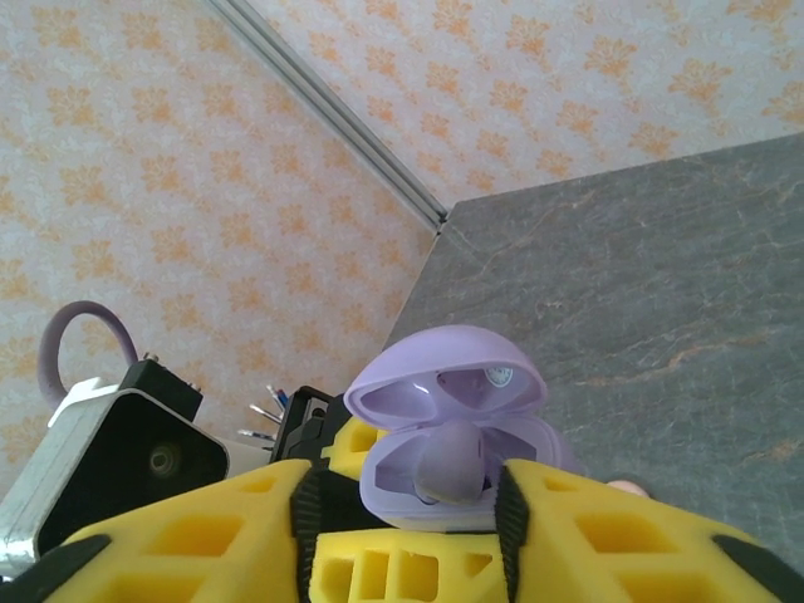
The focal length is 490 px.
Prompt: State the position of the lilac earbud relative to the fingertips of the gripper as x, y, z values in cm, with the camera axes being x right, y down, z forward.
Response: (1.2, -0.2, 1.5)

